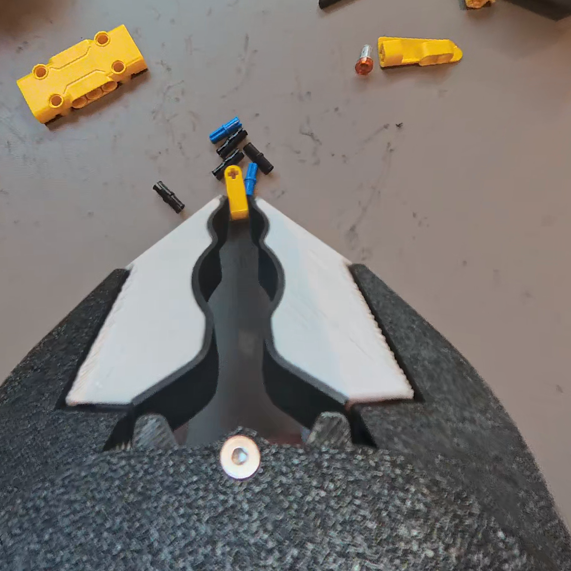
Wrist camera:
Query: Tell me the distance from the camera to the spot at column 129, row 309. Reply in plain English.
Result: Approximately 7.9 centimetres.
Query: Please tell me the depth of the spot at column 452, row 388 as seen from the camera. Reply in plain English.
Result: Roughly 7.4 centimetres from the viewpoint.
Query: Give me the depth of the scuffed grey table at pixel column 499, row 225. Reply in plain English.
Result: About 16.6 centimetres.
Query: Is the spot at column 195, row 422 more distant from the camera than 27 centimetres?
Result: No
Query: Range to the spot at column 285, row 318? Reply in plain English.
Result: Somewhere near 8.3 centimetres.
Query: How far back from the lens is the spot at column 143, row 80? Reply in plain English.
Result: Estimated at 14.5 centimetres.
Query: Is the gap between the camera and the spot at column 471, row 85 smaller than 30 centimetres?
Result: Yes
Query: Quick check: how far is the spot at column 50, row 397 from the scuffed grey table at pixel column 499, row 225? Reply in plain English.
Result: 17.9 centimetres or so.
